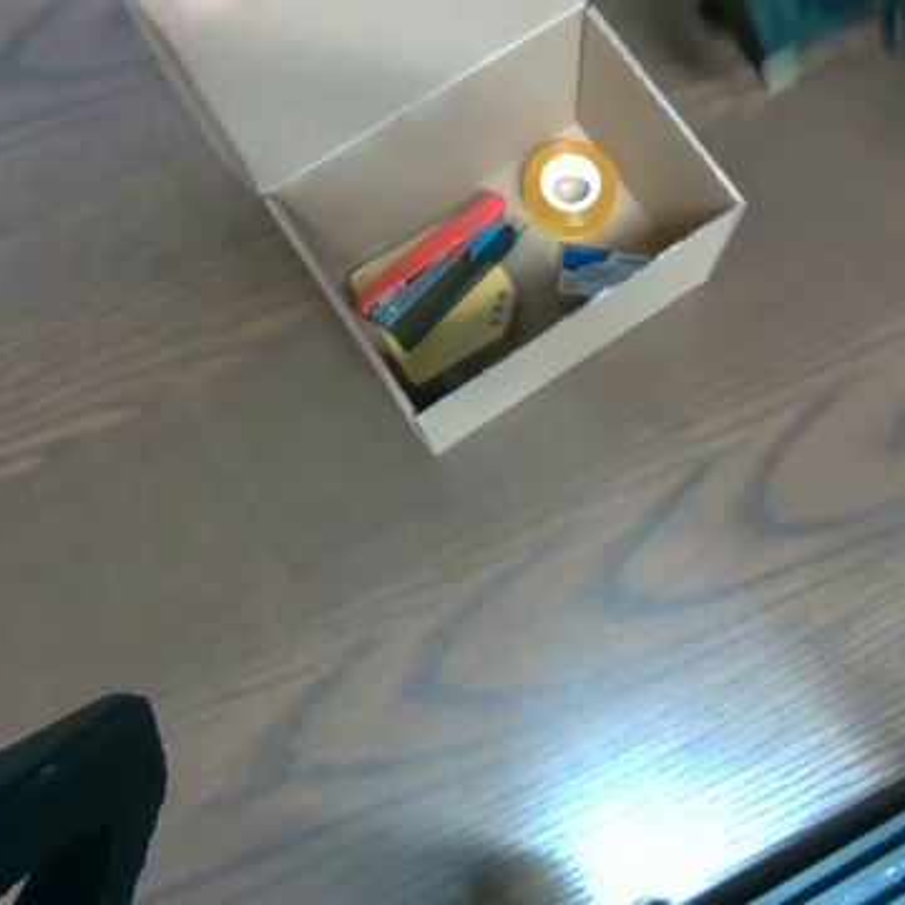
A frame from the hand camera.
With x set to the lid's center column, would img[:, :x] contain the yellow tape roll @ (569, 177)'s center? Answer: No.
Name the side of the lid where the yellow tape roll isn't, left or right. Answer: Left.
